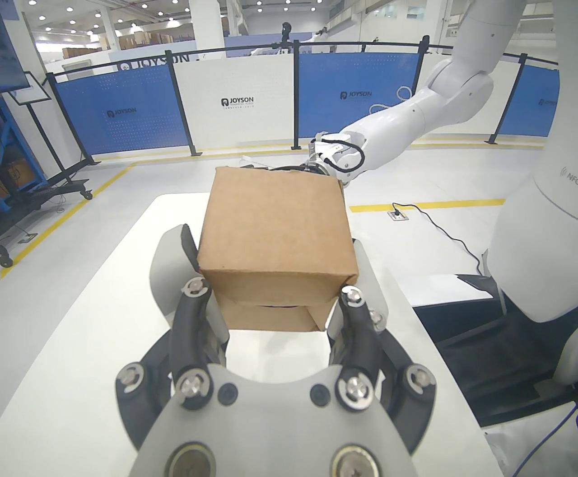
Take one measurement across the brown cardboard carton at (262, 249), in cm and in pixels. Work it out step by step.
Real size ≈ 7.3 cm
Edges: (198, 246), (355, 255)
Size in pixels = √((355 - 198)² + (255 - 246)²) = 157 px
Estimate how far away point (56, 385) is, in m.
0.261
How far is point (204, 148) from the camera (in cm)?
303.8
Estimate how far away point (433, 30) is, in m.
2.981
